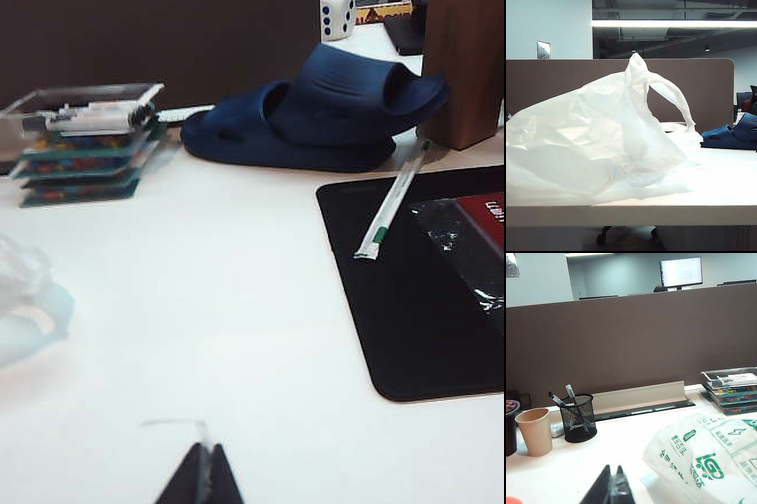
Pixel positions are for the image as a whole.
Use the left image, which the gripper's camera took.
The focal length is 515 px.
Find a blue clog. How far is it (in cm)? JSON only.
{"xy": [323, 114], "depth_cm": 54.0}
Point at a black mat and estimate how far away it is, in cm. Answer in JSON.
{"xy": [419, 313], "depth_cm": 36.4}
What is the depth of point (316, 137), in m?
0.555
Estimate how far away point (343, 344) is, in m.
0.350
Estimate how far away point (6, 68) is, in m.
0.703
